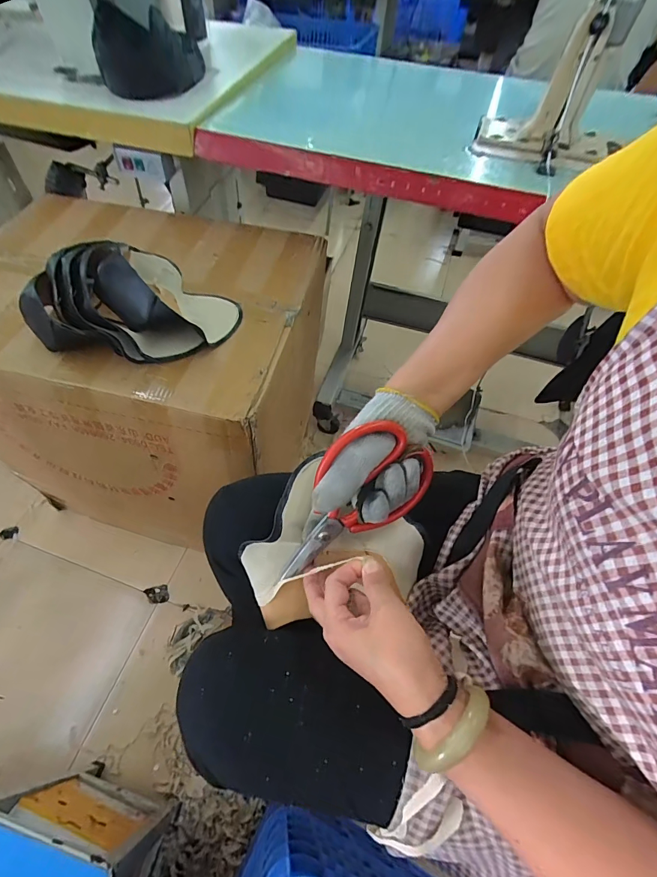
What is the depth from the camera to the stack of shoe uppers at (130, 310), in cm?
58.3
